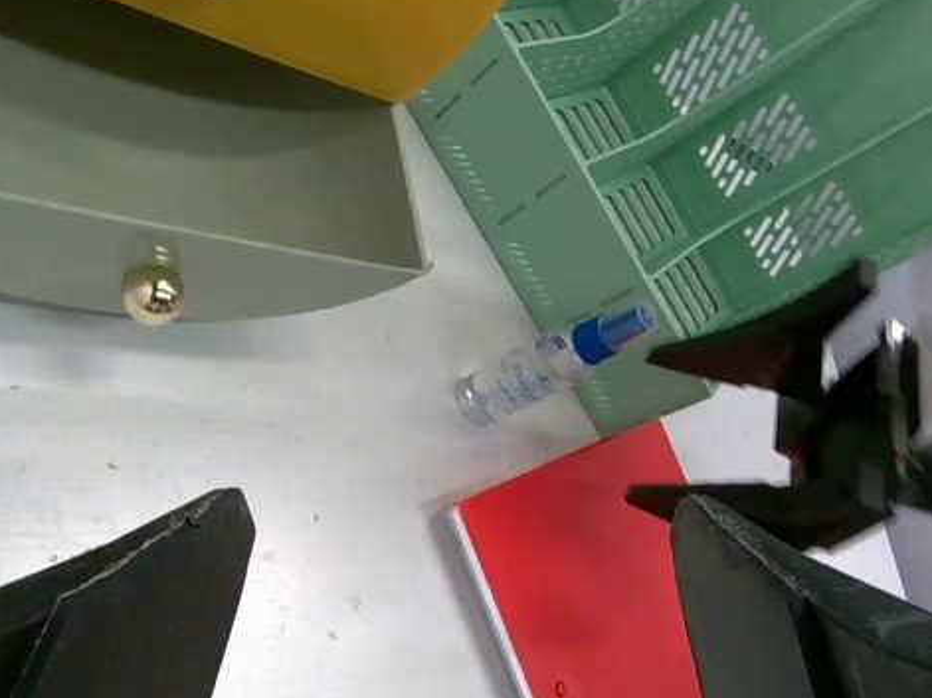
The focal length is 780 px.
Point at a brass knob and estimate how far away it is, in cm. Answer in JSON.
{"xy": [151, 287], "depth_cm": 28.5}
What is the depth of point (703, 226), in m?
0.69
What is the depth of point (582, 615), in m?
0.45
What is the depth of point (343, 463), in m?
0.39
